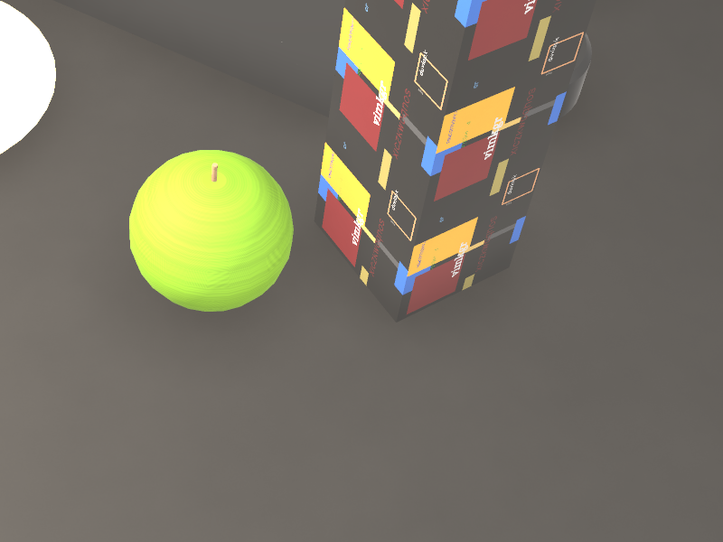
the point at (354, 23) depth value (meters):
0.588
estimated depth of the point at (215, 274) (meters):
0.612
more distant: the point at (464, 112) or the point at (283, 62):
point at (283, 62)
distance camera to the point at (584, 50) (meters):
0.758
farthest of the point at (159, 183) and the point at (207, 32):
point at (207, 32)
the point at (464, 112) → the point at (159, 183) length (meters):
0.149
